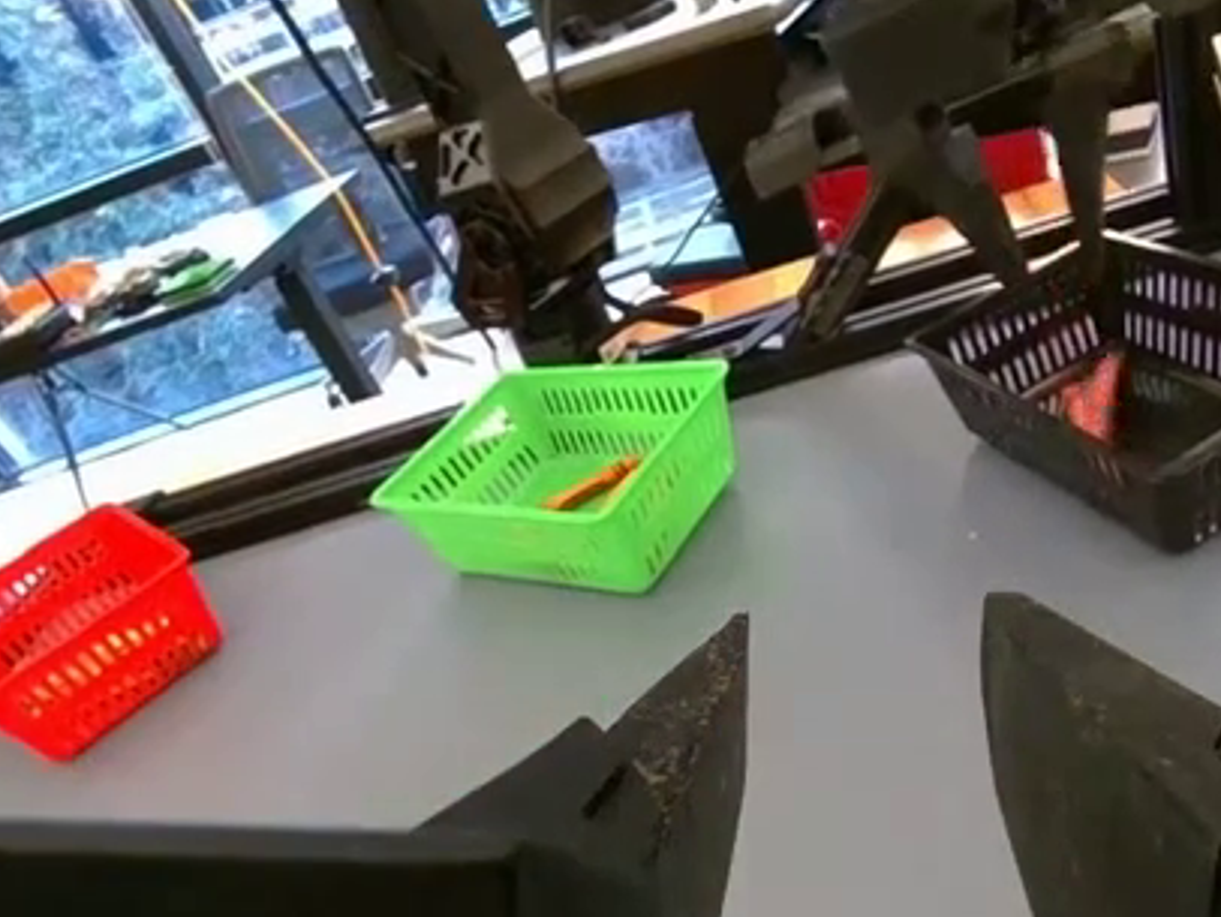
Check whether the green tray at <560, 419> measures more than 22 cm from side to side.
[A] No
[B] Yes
A
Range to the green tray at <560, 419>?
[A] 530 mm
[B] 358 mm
A
